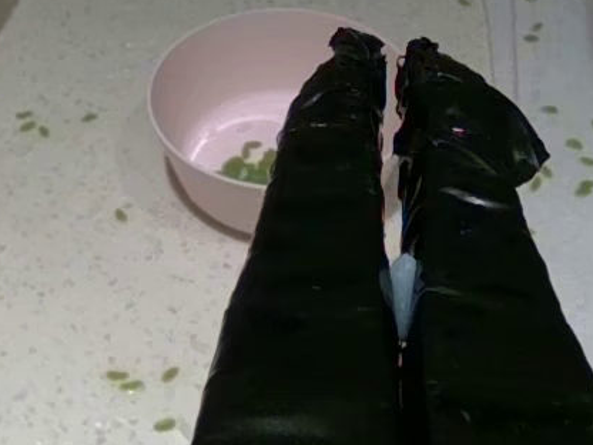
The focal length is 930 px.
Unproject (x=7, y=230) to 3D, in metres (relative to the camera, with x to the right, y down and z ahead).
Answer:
(-0.125, 0.003, 0.410)

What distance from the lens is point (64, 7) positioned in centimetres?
51.8

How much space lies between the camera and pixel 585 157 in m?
0.443

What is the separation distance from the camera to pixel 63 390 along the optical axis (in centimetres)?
36.1

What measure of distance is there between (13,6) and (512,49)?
0.276 metres

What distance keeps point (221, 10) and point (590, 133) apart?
8.31 inches

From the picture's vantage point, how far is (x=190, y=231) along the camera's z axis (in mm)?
413

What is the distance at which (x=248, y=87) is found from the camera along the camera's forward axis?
18.06 inches

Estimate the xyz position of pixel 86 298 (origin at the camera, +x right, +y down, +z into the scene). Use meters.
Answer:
(-0.086, 0.031, 0.389)

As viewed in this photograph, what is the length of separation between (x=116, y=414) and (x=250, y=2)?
26.5cm

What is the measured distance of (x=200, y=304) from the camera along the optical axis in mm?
387

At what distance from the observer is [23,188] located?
1.400ft

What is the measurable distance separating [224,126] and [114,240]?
8.3 centimetres

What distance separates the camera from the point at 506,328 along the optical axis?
0.091m

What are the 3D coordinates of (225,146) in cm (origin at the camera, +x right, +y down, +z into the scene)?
(-3.2, -3.7, 44.3)

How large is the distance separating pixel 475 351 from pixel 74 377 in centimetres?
29.8

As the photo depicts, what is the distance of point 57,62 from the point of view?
19.15 inches
